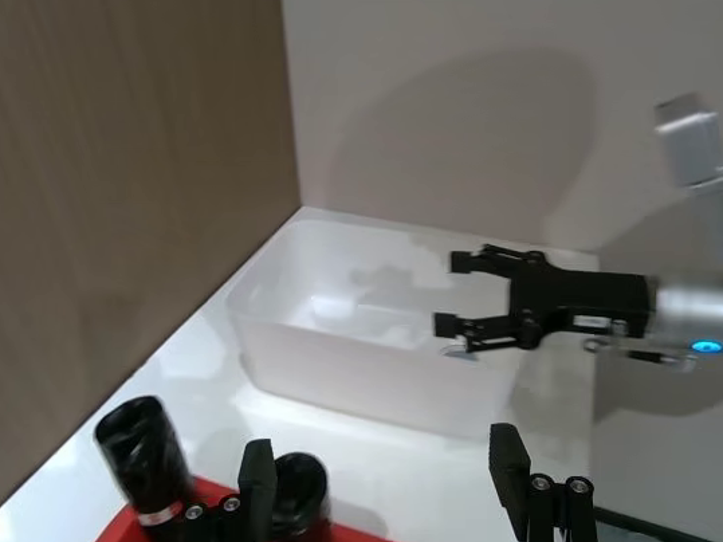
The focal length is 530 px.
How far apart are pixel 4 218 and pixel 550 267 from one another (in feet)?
1.46

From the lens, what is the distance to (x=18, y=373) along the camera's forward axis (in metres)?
0.48

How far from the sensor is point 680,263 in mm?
745

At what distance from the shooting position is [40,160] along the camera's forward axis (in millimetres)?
457

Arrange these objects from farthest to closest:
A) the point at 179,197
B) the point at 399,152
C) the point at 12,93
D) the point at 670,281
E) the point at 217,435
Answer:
the point at 399,152, the point at 179,197, the point at 217,435, the point at 12,93, the point at 670,281

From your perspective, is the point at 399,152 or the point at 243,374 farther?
the point at 399,152

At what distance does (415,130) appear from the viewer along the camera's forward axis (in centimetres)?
79.1

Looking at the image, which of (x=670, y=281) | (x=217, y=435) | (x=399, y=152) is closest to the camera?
(x=670, y=281)

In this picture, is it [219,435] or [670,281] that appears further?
[219,435]

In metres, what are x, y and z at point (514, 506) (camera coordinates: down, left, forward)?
(0.073, -0.047, 0.162)

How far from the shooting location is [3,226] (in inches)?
17.21

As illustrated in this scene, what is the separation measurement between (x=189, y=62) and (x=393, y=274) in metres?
0.34

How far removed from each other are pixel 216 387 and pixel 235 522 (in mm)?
462

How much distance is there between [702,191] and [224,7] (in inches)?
22.39

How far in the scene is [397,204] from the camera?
34.36 inches

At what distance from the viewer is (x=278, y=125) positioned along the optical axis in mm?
819

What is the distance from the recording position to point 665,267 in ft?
2.48

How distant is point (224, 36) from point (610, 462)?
98.1cm

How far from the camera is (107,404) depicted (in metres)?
0.58

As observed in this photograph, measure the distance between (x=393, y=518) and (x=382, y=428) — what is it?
9.6 cm

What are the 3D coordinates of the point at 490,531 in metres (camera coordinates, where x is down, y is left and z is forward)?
(0.225, -0.111, 0.451)

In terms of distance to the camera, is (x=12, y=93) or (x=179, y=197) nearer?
(x=12, y=93)

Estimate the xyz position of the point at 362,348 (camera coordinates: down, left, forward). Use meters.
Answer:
(0.070, -0.001, 0.481)
